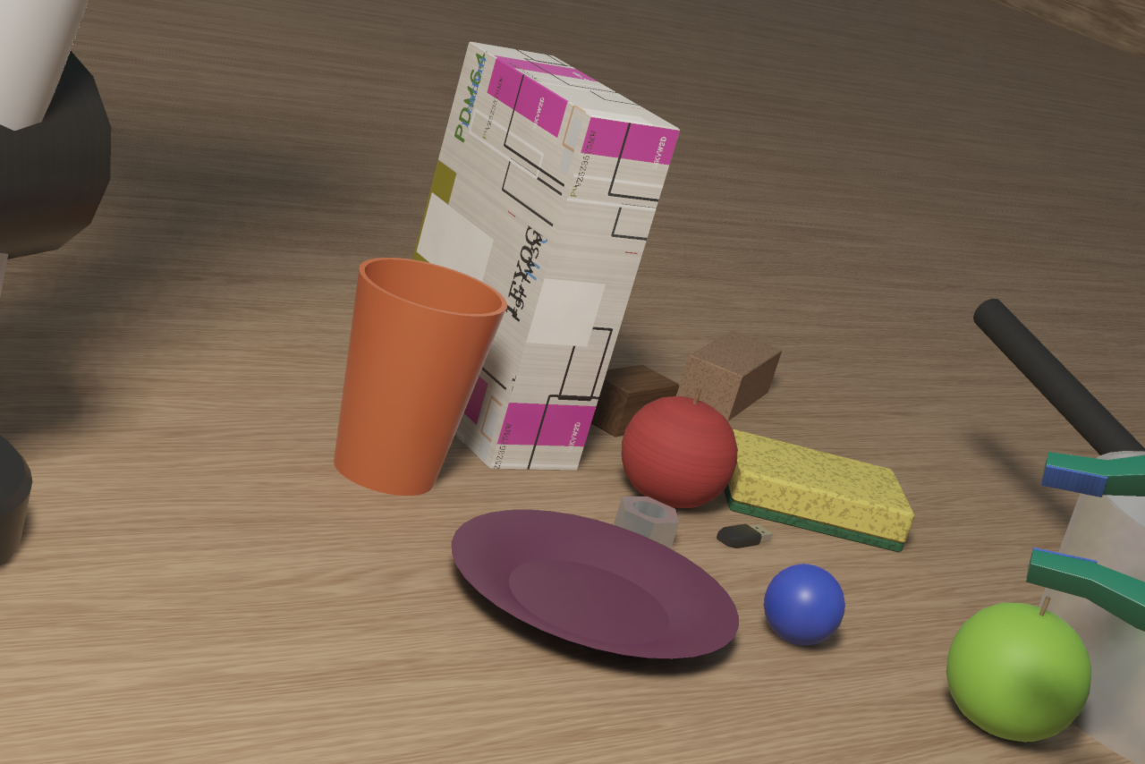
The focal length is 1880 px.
farther from viewpoint the cup seen at (411, 370) vs pixel (725, 403): pixel (725, 403)
farther from viewpoint the plate seen at (595, 584) vs the sponge seen at (818, 492): sponge
farther from viewpoint pixel (360, 455) vs pixel (1067, 559): pixel (360, 455)
